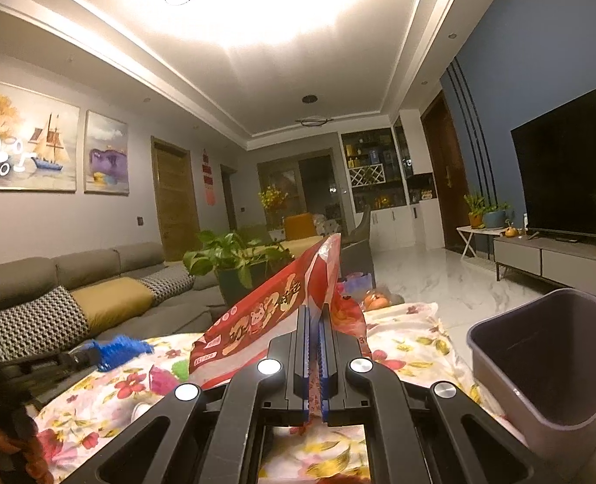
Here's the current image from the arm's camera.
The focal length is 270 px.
Prompt: Estimate depth: the grey sofa @ 85,268. Tell me briefly.
Response: The camera is 1.46 m from the grey sofa @ 85,268.

Prompt: At which pixel can you see a potted plant, and how far away, in meters?
Response: 231,264, 0.69 m

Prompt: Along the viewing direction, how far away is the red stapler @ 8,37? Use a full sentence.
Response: I don't see the red stapler anywhere in the frame.

